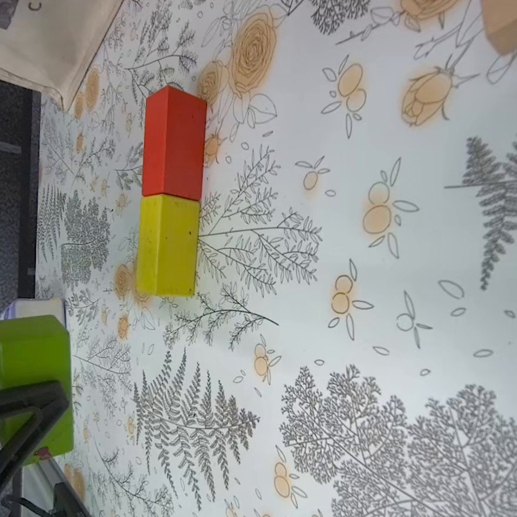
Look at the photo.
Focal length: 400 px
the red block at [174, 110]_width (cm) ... 3.8
